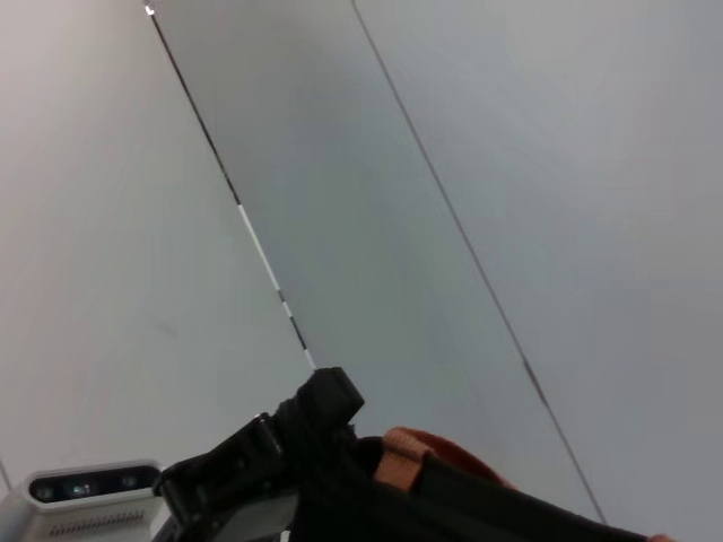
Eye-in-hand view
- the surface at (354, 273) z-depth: 33.0 in.
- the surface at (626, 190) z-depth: 20.9 in.
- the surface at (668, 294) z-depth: 21.0 in.
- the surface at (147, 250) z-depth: 36.6 in.
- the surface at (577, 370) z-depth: 24.4 in.
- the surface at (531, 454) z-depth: 27.5 in.
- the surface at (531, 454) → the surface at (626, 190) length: 11.9 in.
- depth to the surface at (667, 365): 21.8 in.
